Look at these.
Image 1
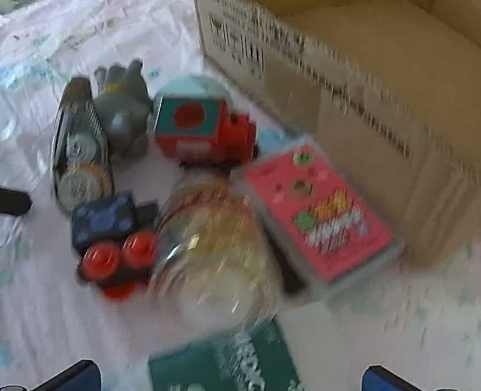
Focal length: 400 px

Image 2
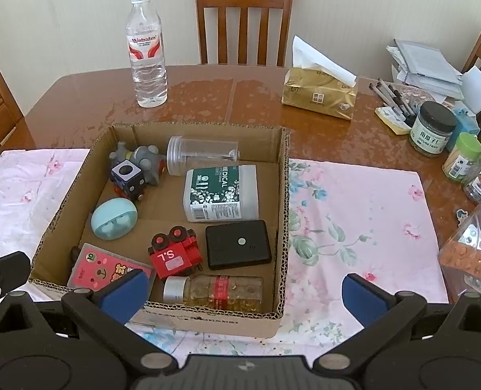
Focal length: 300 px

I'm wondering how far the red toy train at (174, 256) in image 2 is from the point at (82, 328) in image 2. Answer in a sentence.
distance from the point at (82, 328) in image 2 to the red toy train at (174, 256) in image 2 is roughly 230 millimeters
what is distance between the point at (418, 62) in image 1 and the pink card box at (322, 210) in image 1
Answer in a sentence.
The Euclidean distance from the point at (418, 62) in image 1 to the pink card box at (322, 210) in image 1 measures 185 millimeters.
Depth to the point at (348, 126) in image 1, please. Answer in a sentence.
The point at (348, 126) in image 1 lies at roughly 202 millimeters from the camera.
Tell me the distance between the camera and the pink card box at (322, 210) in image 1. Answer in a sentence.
From the lens, the pink card box at (322, 210) in image 1 is about 207 millimeters away.
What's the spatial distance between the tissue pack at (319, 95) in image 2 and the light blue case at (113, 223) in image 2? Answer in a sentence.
The Euclidean distance from the tissue pack at (319, 95) in image 2 to the light blue case at (113, 223) in image 2 measures 389 millimeters.
